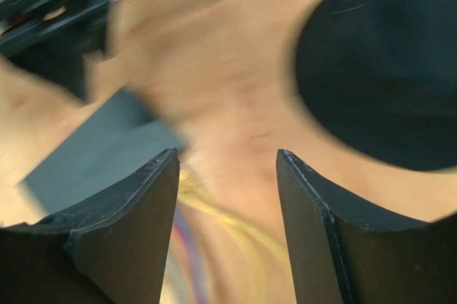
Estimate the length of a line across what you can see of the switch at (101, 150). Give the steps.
Physical size ≈ 16.1 cm
Endpoints: (32, 196), (152, 117)
Size in pixels = √((152 - 32)² + (196 - 117)²) = 144 px
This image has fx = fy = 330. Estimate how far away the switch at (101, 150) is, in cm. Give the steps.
Depth = focal length × physical size / size in pixels = 330 × 16.1 / 144 = 36.9 cm
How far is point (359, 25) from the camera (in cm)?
28.1
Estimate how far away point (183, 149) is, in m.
0.366
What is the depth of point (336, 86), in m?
0.337
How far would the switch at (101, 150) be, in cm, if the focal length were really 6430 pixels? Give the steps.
Depth = focal length × physical size / size in pixels = 6430 × 16.1 / 144 = 718.9 cm
